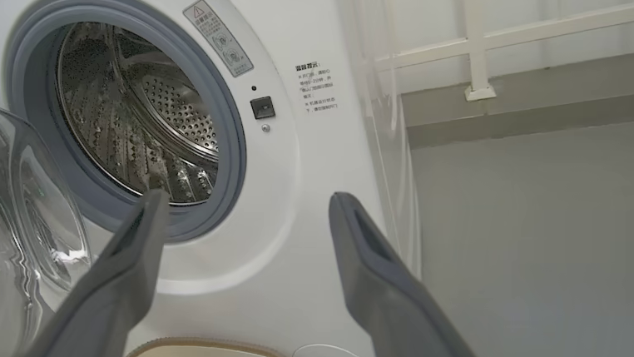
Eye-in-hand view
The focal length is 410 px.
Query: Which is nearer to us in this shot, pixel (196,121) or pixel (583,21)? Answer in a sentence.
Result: Of pixel (196,121) and pixel (583,21), the one in front from the camera's view is pixel (196,121).
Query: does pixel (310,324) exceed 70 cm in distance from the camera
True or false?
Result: False
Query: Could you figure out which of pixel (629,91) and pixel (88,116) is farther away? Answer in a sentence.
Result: Of the two, pixel (629,91) and pixel (88,116), the farther is pixel (629,91).
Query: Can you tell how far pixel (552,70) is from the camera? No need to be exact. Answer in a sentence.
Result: Judging by eye, pixel (552,70) is 118 cm from the camera.
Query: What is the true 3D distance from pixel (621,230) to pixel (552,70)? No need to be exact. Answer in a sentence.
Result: Going straight from pixel (621,230) to pixel (552,70) covers 54 cm.
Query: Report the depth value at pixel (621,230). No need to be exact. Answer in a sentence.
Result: Measured from the camera, pixel (621,230) is 79 cm away.
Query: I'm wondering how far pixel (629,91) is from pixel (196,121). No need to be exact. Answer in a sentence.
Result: A string stretched from pixel (196,121) to pixel (629,91) would measure 95 cm.
